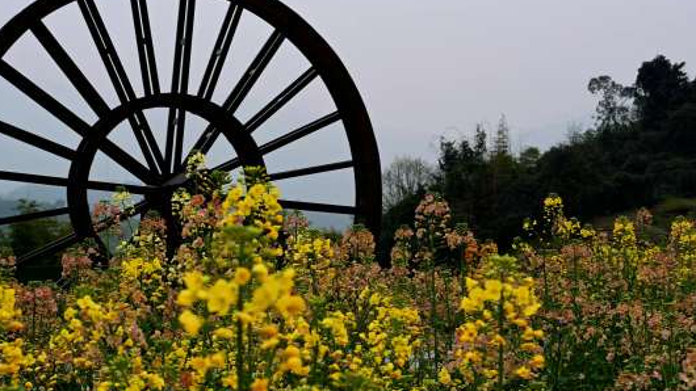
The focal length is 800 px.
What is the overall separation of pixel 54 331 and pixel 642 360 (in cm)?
373

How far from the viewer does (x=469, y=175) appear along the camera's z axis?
2630 centimetres

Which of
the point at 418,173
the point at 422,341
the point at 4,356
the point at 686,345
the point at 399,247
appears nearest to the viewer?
the point at 4,356

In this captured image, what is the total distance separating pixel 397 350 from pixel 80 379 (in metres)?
1.68

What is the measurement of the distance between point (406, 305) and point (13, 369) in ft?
7.64

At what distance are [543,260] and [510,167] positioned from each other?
71.3 ft

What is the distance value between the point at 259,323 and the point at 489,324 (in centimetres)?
113

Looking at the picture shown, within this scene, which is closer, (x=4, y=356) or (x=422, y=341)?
(x=4, y=356)

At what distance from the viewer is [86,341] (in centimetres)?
374

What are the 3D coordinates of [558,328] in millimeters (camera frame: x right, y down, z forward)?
(1467, 927, 5555)

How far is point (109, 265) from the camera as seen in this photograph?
5.09m

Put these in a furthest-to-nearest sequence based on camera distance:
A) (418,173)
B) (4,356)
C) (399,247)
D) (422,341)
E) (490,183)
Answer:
(418,173) → (490,183) → (399,247) → (422,341) → (4,356)

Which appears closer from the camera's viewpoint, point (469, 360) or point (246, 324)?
point (246, 324)

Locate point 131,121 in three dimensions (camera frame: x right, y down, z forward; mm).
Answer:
(-2354, -809, 8701)

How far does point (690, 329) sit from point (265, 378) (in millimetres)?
3540

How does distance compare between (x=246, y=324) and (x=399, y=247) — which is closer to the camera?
(x=246, y=324)

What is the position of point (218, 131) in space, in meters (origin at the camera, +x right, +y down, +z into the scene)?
(-1.46, -0.72, 9.03)

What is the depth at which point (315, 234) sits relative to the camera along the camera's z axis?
583 cm

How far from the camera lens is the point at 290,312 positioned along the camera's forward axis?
2.14 m

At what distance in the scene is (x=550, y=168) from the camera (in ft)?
82.2

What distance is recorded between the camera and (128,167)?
28.3ft

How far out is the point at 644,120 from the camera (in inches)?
1387

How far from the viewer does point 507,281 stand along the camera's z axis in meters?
3.02
